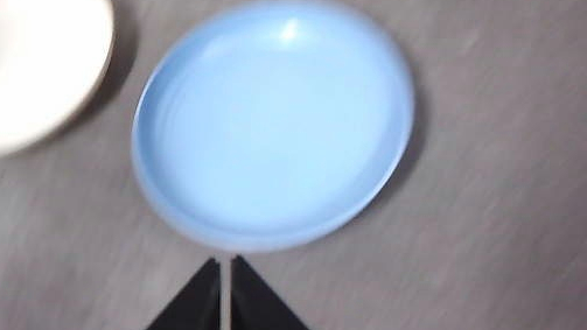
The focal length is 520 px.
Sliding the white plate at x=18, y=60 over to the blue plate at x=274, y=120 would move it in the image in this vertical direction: down.
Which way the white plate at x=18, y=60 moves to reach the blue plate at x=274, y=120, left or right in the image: right.
